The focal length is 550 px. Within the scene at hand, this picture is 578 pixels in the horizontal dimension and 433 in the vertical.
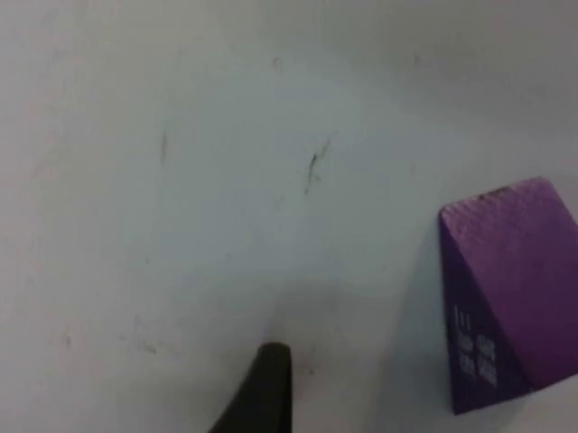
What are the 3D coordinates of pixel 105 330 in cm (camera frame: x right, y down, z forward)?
(-3.5, 1.9, 10.5)

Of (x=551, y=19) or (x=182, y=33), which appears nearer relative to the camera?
(x=182, y=33)

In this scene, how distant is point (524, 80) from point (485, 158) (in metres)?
0.018

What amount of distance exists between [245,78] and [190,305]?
45mm

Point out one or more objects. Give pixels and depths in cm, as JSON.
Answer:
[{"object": "block", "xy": [506, 298], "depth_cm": 12.1}]

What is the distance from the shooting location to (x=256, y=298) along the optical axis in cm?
11.4

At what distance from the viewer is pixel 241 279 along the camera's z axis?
111mm

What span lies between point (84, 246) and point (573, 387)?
0.138m

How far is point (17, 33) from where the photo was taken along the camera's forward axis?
0.084 m

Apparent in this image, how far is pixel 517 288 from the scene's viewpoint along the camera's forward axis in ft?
0.398

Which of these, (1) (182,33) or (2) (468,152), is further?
(2) (468,152)

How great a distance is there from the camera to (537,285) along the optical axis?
0.398 feet

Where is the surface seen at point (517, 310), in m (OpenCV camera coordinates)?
(0.050, 0.017, 0.120)

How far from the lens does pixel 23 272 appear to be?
0.097m

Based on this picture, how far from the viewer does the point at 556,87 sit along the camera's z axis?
12.0 cm

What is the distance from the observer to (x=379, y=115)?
0.356 feet

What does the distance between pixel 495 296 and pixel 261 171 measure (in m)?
0.059
